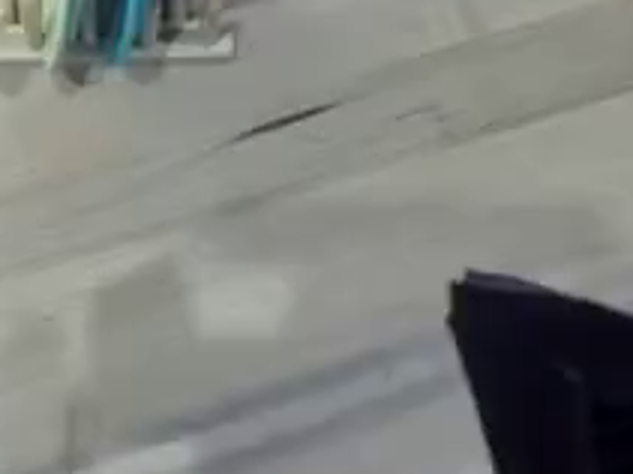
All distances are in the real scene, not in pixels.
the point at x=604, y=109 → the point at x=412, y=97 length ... 9.1 centimeters
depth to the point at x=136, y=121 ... 49.1 centimeters
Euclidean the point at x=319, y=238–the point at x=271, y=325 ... 4.5 centimeters
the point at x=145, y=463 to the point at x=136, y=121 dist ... 15.2 centimeters
